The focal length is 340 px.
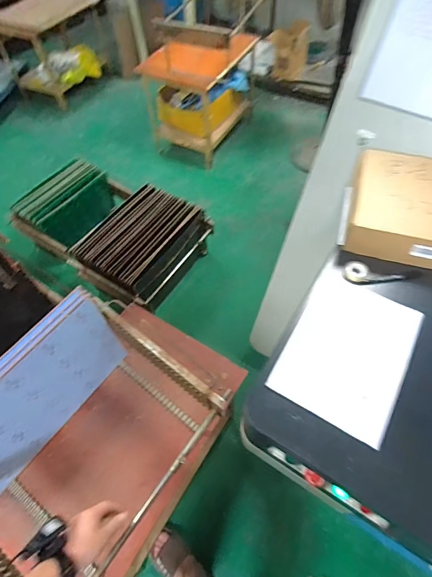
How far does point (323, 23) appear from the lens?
158.5cm

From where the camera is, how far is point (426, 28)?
2.524ft

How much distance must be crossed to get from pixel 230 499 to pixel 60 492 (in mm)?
677

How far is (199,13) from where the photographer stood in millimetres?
2277

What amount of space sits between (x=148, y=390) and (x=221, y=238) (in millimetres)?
1171

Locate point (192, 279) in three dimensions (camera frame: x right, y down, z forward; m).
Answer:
(-0.120, -0.042, 1.749)

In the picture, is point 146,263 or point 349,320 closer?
point 349,320

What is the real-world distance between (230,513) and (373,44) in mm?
1503

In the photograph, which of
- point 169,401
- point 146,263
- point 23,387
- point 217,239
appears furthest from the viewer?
point 217,239

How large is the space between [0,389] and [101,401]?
32.5 cm

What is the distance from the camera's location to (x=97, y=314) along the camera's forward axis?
75.9cm

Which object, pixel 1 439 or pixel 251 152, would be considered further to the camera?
pixel 251 152

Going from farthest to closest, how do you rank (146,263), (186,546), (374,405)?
(146,263)
(186,546)
(374,405)

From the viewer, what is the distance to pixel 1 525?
766 mm

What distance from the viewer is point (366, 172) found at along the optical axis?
795 millimetres

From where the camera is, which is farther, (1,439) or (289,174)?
(289,174)

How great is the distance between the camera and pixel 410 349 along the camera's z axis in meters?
0.645

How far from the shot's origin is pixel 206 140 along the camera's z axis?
2.044m

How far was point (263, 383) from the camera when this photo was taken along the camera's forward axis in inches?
24.36

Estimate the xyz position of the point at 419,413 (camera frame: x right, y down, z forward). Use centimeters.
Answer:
(35.7, 22.0, 57.9)

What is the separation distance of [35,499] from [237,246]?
1.410 metres

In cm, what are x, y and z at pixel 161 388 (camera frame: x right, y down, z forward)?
(-15.0, 27.8, 92.8)

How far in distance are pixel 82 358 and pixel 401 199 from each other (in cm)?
80.2
